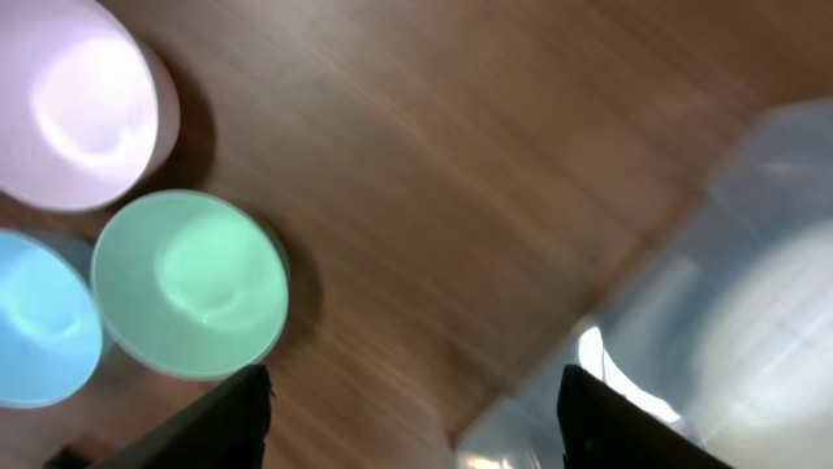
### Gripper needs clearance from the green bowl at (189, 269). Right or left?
Right.

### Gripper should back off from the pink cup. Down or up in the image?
Down.

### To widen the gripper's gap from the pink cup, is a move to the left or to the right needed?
Right.

